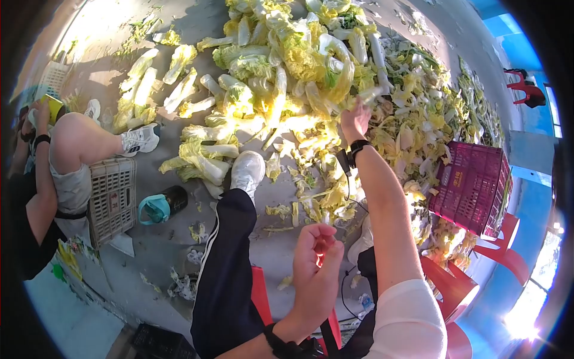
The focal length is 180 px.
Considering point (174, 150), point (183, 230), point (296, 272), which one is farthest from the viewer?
point (183, 230)

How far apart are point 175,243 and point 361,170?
83.9 centimetres

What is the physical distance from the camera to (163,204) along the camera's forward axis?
514 mm

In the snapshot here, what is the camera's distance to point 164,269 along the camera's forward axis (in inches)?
29.85

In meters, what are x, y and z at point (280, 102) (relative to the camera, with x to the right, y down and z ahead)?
(-0.023, -0.276, 0.578)

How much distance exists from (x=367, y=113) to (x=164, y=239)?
101.6 cm

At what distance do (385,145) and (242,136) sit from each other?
0.59 meters

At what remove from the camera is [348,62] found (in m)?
0.48

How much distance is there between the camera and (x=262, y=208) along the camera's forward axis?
28.39 inches

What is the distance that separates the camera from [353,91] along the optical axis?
63.7cm

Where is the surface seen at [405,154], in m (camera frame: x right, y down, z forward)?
(0.533, -0.137, 0.691)

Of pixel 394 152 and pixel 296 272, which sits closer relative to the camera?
pixel 296 272

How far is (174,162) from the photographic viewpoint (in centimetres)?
63.1

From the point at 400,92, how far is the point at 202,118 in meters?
0.85

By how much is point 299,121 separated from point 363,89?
295 mm

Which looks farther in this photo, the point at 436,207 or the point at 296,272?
the point at 436,207

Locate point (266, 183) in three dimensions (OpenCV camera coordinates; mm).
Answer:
(-76, -4, 698)

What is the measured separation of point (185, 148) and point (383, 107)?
819 mm

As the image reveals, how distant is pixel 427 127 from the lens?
1.926ft

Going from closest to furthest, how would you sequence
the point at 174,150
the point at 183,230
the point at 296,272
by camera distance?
the point at 296,272
the point at 174,150
the point at 183,230

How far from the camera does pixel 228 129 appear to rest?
62.3cm

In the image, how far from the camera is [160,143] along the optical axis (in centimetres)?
64.8
